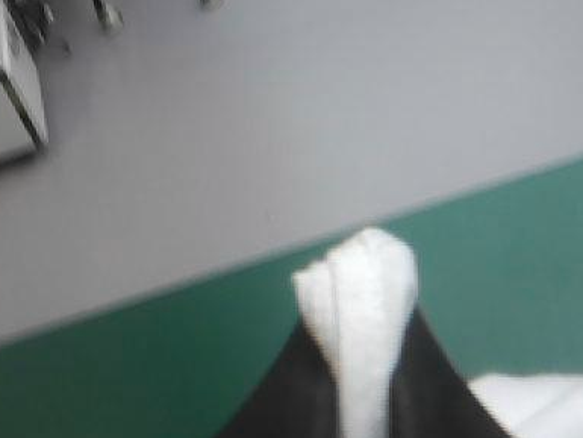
Q: Which has the larger distance to the camera, the spot at (111, 234) or the spot at (538, 343)?
A: The spot at (111, 234).
Q: How far is the spot at (468, 91) from me, looking through this camera? Measure in m. No need to be exact.
A: 2.0 meters.
Q: ok so the spot at (544, 91) and the spot at (55, 90), which one is further away from the camera in this shot
A: The spot at (55, 90).
Q: In terms of depth, which comes first from the camera: the spot at (177, 17) or the spot at (338, 112)?
A: The spot at (338, 112).
